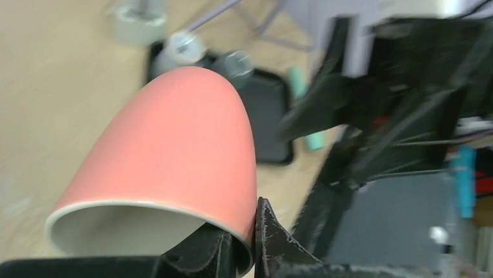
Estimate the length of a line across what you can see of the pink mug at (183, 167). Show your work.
Physical size ≈ 6.7 cm
Opposite edges: (88, 155), (255, 177)
Apparent size = √((255 − 88)² + (177 − 155)²) = 168 px
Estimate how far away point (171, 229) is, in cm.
14.7
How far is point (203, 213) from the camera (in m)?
0.091
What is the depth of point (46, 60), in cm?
47.1
